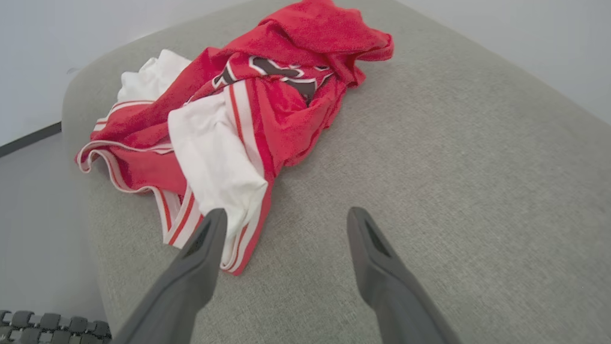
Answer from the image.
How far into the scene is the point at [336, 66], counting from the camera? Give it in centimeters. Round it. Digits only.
27
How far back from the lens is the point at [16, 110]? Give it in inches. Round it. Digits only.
28
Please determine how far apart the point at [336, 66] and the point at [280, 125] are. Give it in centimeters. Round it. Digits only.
9
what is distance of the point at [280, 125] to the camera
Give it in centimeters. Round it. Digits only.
22
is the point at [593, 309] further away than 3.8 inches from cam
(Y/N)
Y
